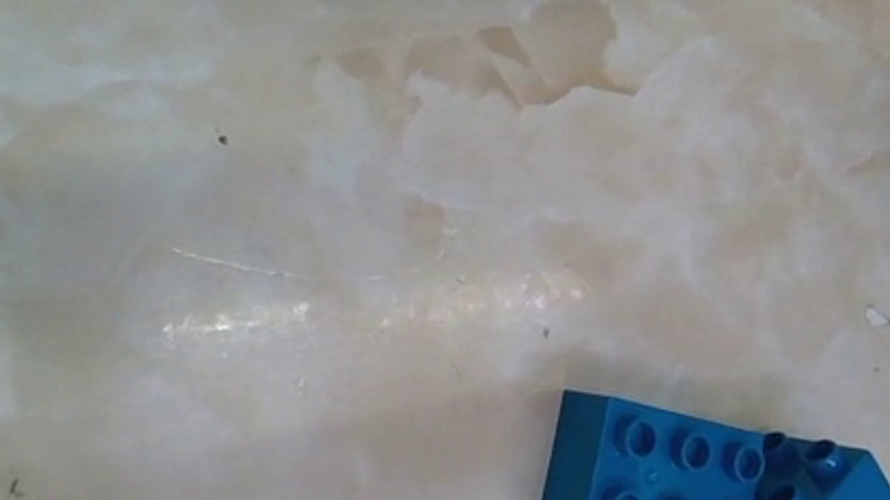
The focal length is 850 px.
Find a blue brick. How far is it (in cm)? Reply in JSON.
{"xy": [643, 475], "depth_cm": 19.4}
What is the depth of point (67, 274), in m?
0.166
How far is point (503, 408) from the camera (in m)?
0.202
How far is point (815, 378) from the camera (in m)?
0.242
